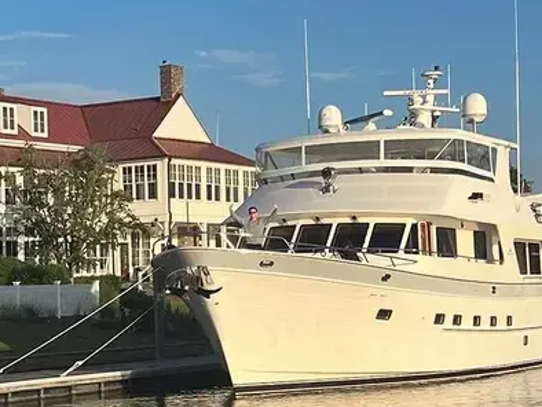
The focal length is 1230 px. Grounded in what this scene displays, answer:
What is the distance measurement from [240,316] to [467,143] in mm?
8792

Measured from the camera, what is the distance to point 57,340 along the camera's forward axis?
3574 centimetres

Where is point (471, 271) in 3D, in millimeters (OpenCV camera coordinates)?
(4867, 1658, 30045)

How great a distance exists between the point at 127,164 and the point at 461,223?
27677 millimetres

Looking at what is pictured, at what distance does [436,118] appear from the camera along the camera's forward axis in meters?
36.1

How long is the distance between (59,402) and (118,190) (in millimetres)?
23596

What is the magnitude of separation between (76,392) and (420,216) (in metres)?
9.05

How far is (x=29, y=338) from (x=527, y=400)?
15566mm

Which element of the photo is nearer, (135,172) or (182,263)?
(182,263)

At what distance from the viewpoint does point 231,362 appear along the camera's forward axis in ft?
85.7

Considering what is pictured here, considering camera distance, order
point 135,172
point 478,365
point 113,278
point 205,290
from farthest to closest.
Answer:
1. point 135,172
2. point 113,278
3. point 478,365
4. point 205,290

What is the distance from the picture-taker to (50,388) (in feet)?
92.6

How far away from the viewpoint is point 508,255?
3195 cm

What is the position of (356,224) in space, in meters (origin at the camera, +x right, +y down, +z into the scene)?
(2.02, 0.50, 29.02)

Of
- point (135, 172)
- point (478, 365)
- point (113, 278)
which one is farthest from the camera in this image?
point (135, 172)

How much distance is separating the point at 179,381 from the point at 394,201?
719 cm

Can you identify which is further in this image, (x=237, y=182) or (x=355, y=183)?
(x=237, y=182)

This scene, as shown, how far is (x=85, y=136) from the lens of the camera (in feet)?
195

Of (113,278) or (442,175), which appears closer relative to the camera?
(442,175)

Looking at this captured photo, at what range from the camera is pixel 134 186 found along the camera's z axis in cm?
5518

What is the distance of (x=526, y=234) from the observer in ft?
110

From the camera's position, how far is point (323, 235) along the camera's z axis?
29.0 m

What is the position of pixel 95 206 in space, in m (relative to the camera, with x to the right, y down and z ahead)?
(-6.70, 0.13, 46.80)
